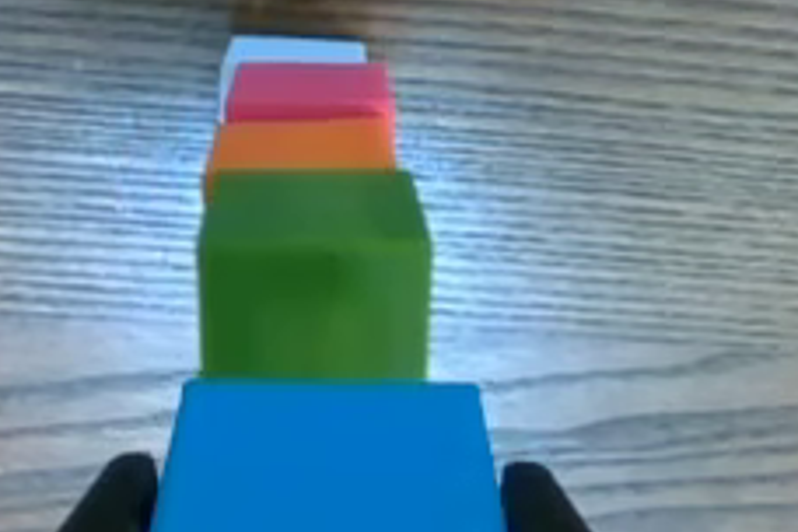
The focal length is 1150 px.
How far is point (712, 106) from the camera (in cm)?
22.6
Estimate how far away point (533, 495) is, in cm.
8.3
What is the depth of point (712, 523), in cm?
25.4
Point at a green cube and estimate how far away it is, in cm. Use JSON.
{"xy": [313, 232], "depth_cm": 13.0}
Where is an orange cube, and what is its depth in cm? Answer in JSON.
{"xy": [351, 141], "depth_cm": 15.8}
